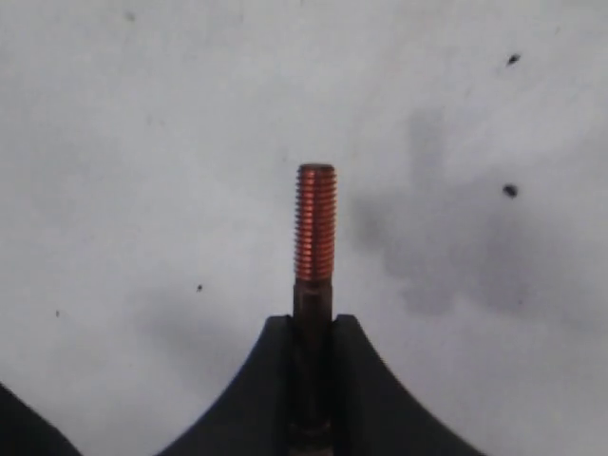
Next: overall length of the copper-coloured threaded bolt.
~0.026 m
What depth does the camera see the copper-coloured threaded bolt at?
~0.102 m
